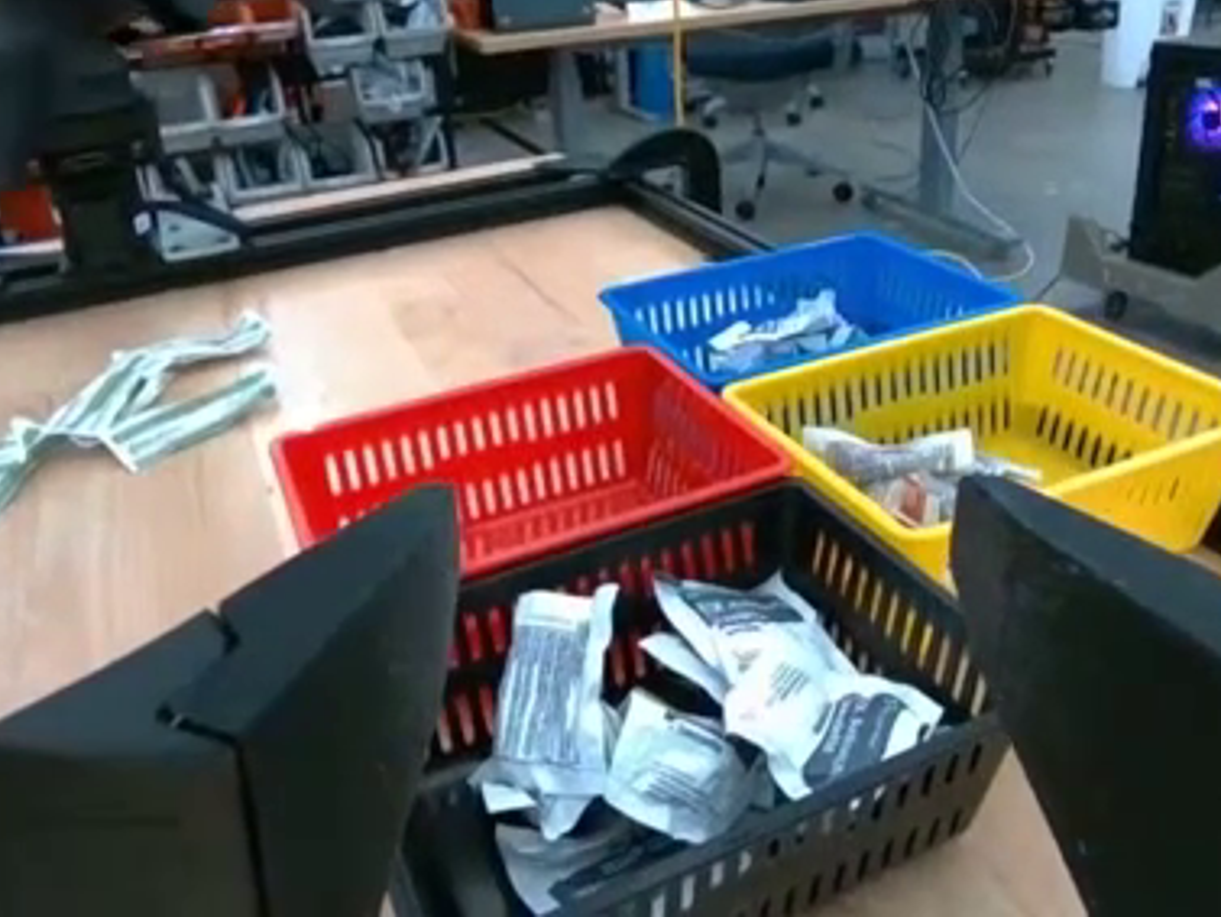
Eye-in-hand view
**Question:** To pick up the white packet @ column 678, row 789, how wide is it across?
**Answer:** 1.4 inches

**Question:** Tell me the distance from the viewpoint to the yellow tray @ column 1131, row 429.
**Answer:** 15.3 inches

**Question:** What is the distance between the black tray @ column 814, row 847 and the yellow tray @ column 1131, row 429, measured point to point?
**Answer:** 9.0 inches

